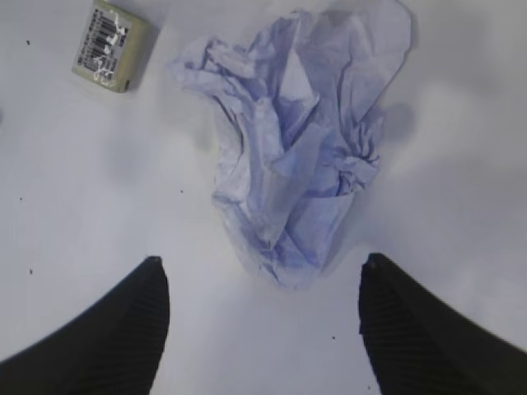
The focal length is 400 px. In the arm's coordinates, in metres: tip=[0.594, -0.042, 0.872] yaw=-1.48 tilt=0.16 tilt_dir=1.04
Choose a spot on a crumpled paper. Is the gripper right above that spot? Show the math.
Crumpled paper: pixel (301, 157)
Where the gripper would land: (269, 231)
Gap right in the image ≈ 0.011 m
Gap up in the image ≈ 0.028 m
Image right, in the arm's axes = (cos(yaw), sin(yaw)) = (cos(-1.48), sin(-1.48)) = (0.091, -0.996)
Image up, in the arm's axes = (-sin(yaw), cos(yaw)) = (0.996, 0.091)
Move = gap right × image right + gap up × image up = 0.011 × (0.091, -0.996) + 0.028 × (0.996, 0.091) = (0.029, -0.008) m
New position = tip + move = (0.594, -0.042) + (0.029, -0.008) = (0.623, -0.050) m
Length of the move = √(0.029² + (-0.008)²) = 0.030 m
Lined up (within 0.02 m)? 0.030 ≥ 0.02, so no
